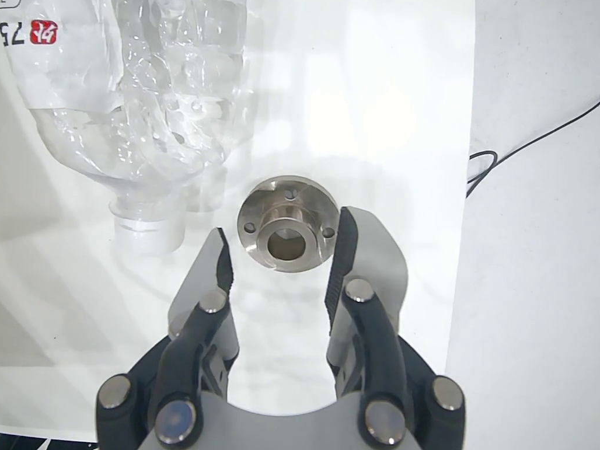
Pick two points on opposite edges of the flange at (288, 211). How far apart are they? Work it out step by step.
Physical span ≈ 4.8 cm
Opposite edges: (282, 272), (293, 175)
Span in pixels = √((293 - 282)² + (272 - 175)²) = 98 px
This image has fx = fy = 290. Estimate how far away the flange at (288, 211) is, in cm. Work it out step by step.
Distance from the camera = focal length × physical span / span in pixels = 290 × 4.8 / 98 = 14.2 cm
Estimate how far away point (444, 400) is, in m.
0.063
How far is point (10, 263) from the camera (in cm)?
18.9
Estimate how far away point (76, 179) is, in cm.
15.6
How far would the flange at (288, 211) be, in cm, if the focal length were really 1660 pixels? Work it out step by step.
Distance from the camera = focal length × physical span / span in pixels = 1660 × 4.8 / 98 = 81.3 cm
